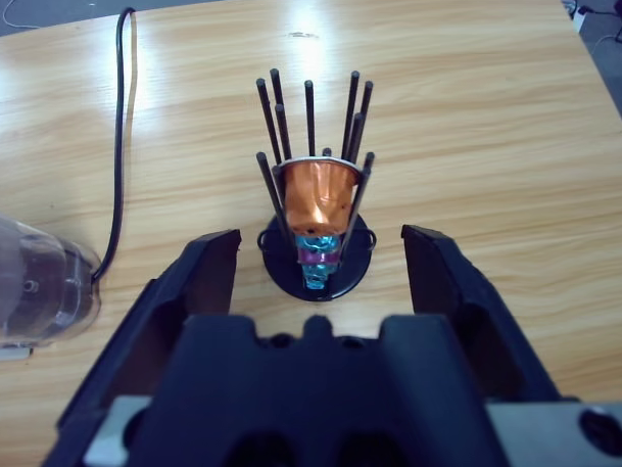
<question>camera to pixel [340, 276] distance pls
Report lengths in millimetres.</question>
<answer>291 millimetres</answer>
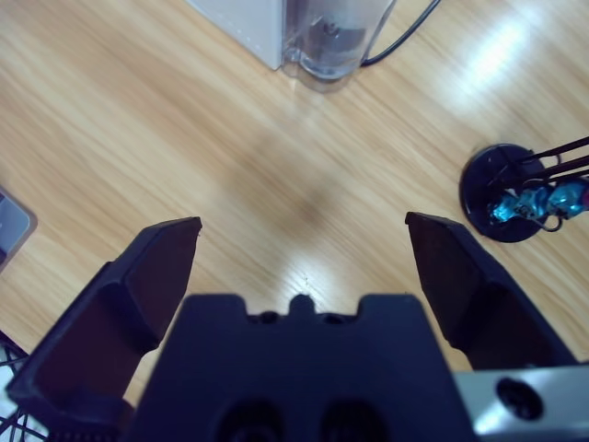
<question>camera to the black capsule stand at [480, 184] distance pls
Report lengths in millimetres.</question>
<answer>297 millimetres</answer>
